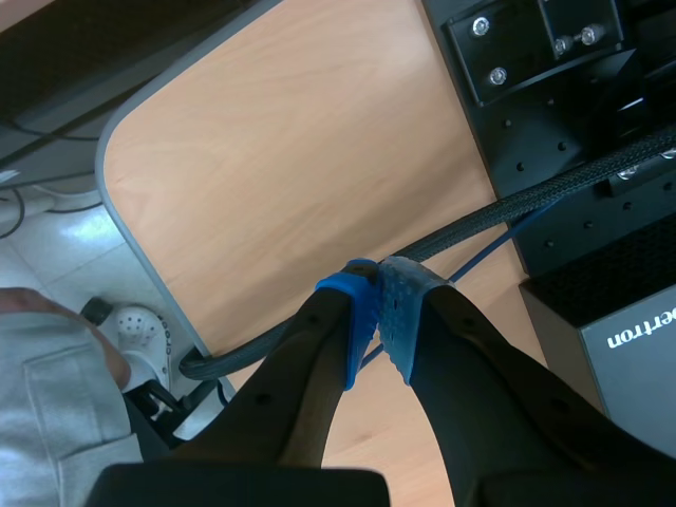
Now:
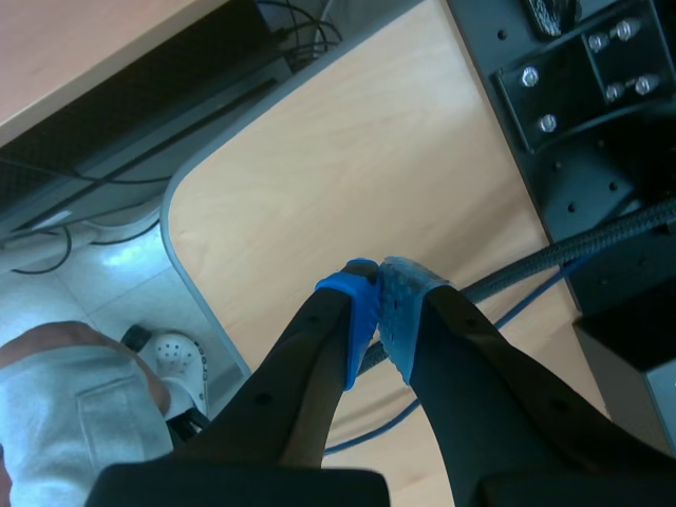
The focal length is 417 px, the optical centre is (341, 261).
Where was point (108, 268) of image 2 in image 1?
[66, 238]
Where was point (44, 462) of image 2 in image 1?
out of view
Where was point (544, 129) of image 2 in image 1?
[494, 82]
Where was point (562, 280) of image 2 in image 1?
[509, 241]
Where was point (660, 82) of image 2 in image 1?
[605, 33]
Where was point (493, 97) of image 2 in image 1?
[445, 48]
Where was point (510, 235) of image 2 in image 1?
[460, 193]
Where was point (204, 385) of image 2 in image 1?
[167, 358]
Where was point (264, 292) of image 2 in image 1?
[208, 246]
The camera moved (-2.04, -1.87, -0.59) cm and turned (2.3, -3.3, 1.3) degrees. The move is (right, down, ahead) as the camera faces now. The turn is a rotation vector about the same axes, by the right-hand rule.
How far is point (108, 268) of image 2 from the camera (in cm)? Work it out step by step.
In image 1: (66, 238)
Lens distortion: small
With the camera's turn undone = (66, 238) rotated by (-2.3, 3.3, -1.3) degrees = (99, 261)
Parallax in x = 99 − 108 = -9 px, too small to triangulate
Depth ≈ 101.7 cm
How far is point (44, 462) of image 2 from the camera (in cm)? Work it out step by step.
In image 1: out of view, so can't triangulate
Depth ≈ 51.4 cm
